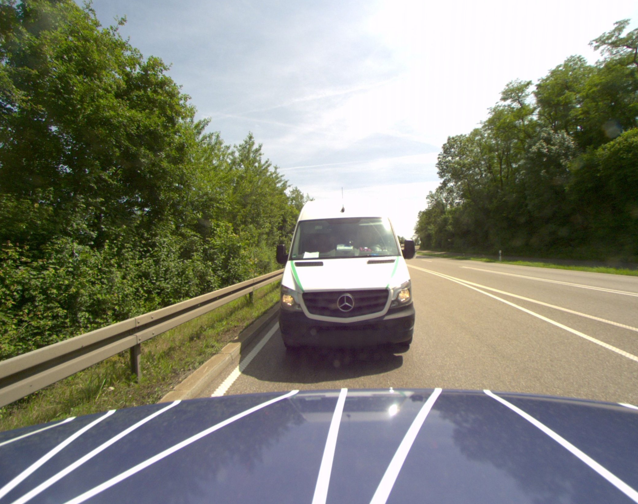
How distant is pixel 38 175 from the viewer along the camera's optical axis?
5502mm

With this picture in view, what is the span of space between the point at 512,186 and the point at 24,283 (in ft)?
139

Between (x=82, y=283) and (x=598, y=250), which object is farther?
(x=598, y=250)

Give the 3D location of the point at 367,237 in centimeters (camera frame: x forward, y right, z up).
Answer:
(569, 105, 30)

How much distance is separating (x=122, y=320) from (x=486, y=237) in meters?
46.8

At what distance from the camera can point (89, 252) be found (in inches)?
237

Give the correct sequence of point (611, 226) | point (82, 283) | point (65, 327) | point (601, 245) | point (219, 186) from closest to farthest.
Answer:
point (65, 327), point (82, 283), point (219, 186), point (611, 226), point (601, 245)

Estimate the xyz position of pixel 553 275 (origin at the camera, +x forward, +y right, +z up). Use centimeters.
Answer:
(1208, 1111, -112)

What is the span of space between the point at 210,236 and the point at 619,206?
2679 cm

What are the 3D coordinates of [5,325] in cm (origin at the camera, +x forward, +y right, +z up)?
(437, -435, -103)

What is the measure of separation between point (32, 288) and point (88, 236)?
1.85 metres

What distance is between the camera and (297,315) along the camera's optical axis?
139 inches

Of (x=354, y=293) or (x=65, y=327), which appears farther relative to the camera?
(x=65, y=327)

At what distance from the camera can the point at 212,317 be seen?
509 centimetres

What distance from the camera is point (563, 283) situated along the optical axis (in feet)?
32.0

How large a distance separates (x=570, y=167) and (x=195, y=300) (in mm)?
27053

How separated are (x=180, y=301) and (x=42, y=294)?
11.0 ft

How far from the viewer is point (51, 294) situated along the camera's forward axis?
4.93 metres

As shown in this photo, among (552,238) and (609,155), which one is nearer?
(609,155)

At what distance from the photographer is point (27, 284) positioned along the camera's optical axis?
4568mm

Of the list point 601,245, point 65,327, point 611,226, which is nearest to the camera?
point 65,327

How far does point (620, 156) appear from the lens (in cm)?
1626

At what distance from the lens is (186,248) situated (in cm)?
974
